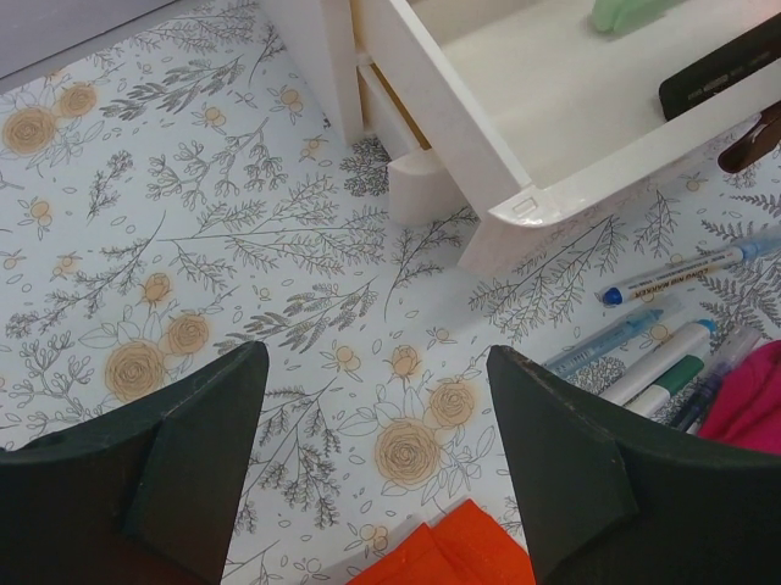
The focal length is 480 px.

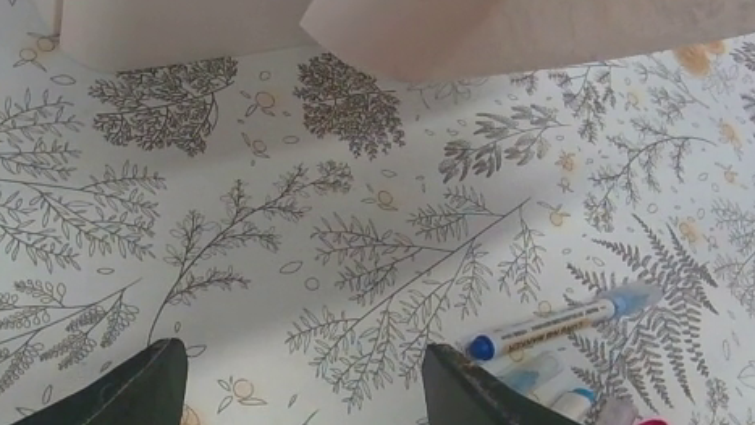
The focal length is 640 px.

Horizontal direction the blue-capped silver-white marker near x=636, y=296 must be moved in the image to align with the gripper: left.
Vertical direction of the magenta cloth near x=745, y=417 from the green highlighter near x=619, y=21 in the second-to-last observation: down
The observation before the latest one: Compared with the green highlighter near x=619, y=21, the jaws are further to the left in the image.
